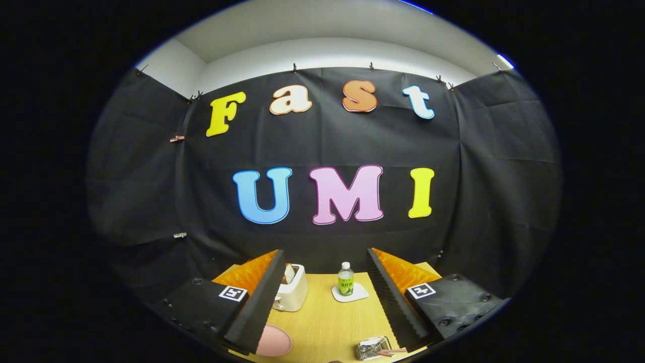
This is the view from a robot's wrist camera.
Taking depth into account, pixel x=237, y=143 and pixel x=409, y=172 are 95.0 cm apart.
Pixel x=453, y=255 appears at a camera distance of 78.6 cm.
The 3D distance between pixel x=360, y=70 and pixel x=453, y=255 comes to 150.2 cm.
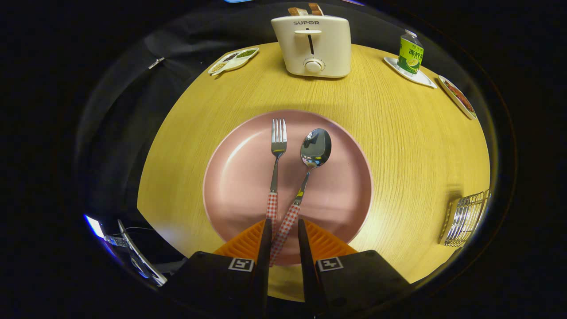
Taking depth into account, pixel x=289, y=189 and pixel x=317, y=207 are 4.1 cm apart.
Pixel x=396, y=114 appears at a camera distance of 17.6 cm.
The 3D distance between pixel x=195, y=136 and pixel x=184, y=105 comes to 19.2 cm.
